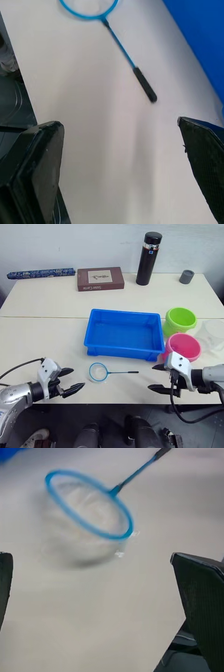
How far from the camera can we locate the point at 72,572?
0.551ft

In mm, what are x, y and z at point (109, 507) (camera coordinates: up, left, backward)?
(45, 2, -209)

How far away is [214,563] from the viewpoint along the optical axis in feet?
0.268

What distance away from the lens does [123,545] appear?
19.5 cm

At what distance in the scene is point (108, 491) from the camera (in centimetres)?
21.7

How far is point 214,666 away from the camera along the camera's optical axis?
75mm

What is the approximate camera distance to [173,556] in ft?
0.348

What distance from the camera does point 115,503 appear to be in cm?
21.4

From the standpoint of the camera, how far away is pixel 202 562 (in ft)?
0.270

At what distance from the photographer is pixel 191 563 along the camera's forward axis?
88 mm
